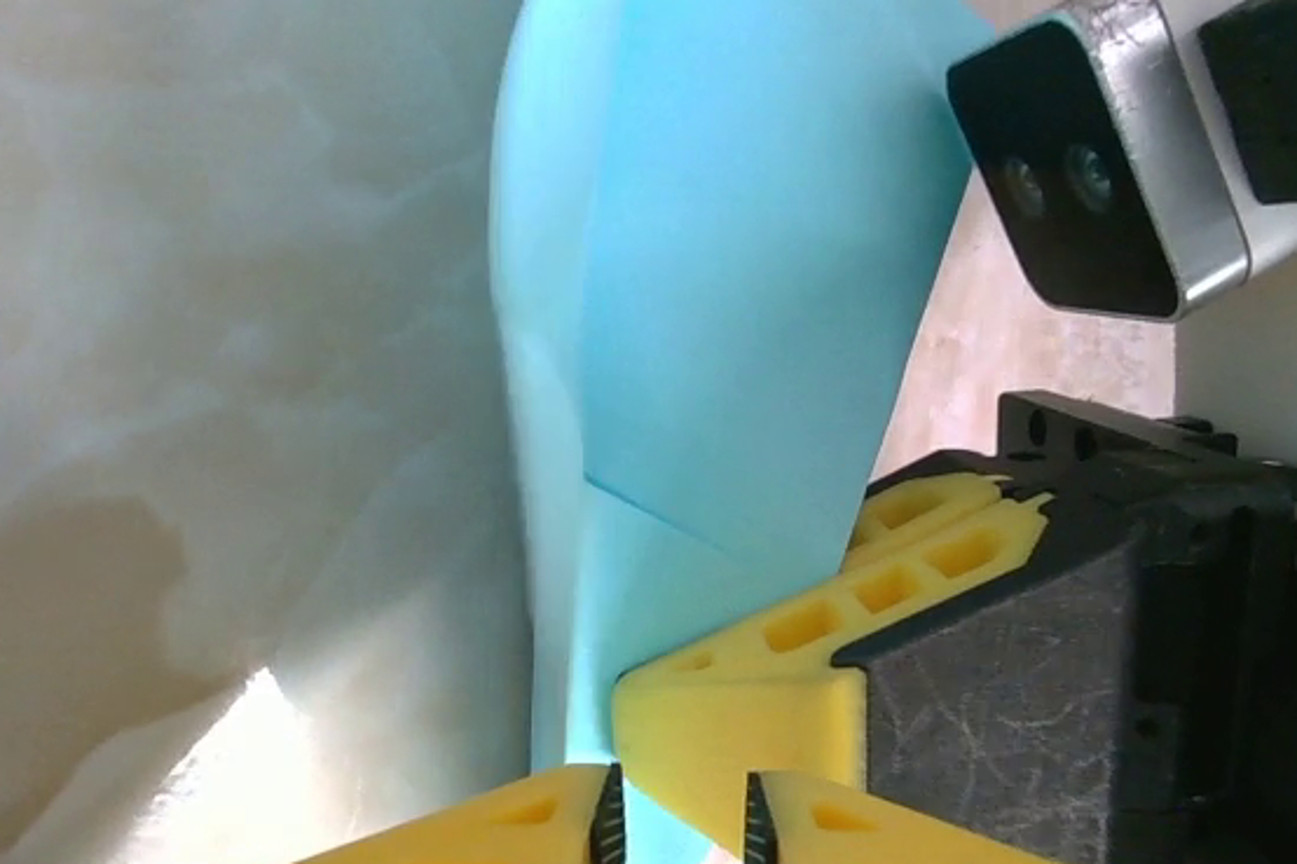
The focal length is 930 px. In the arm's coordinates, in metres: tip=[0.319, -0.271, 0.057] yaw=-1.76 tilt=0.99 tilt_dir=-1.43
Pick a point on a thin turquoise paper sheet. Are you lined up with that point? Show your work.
Thin turquoise paper sheet: pixel (691, 504)
Going straight down, the gripper lands at: (416, 710)
Error right in the picture ≈ 0.039 m
Error up in the picture ≈ 0.022 m
Picture right, in the arm's axes = (cos(yaw), sin(yaw)) = (cos(-1.76), sin(-1.76)) = (-0.188, -0.982)
Picture up, in the arm's axes = (-sin(yaw), cos(yaw)) = (0.982, -0.188)
Move = error right * picture right + error up * picture up = 0.039 * (-0.188, -0.982) + 0.022 * (0.982, -0.188) = (0.014, -0.042) m
Target = tip + move = (0.319, -0.271) + (0.014, -0.042) = (0.333, -0.313) m
Length of the move = sqrt(0.014^2 + (-0.042)^2) = 0.044 m
Lined up (within 0.02 m)? 0.044 >= 0.02, so no
